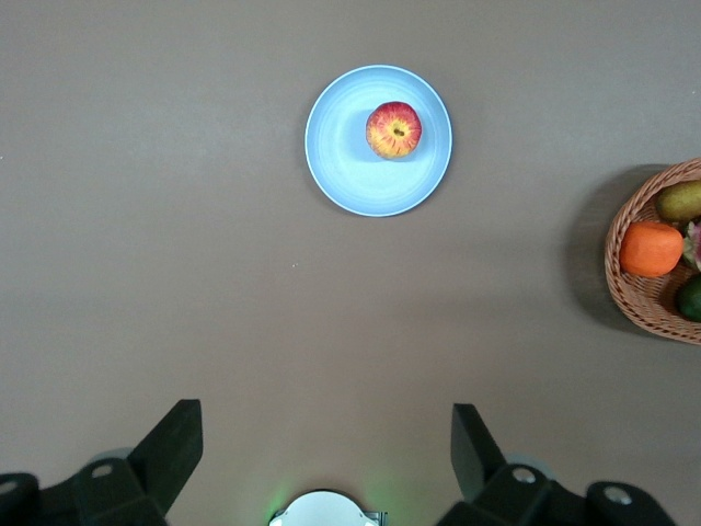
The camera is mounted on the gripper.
Question: From where the fingers are now, what move reaches the apple? Give all three directions. Give it in cm. Reply in plain English.
Answer: To get to the apple: 5.8 cm to the right, 20.4 cm up and 39.0 cm forward.

